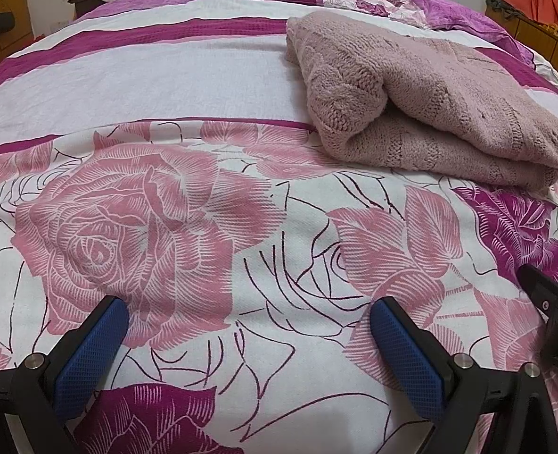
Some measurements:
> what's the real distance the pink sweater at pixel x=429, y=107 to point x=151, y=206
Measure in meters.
Close to 0.141 meters.
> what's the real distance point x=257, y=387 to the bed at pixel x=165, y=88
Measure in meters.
Close to 0.202 meters.
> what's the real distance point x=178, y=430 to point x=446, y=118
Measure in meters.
Close to 0.181 meters.
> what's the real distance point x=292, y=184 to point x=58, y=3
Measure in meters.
Close to 2.369 meters.
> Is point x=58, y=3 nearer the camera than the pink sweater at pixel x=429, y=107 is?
no
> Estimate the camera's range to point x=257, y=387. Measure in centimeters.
Approximately 8.2 centimeters.
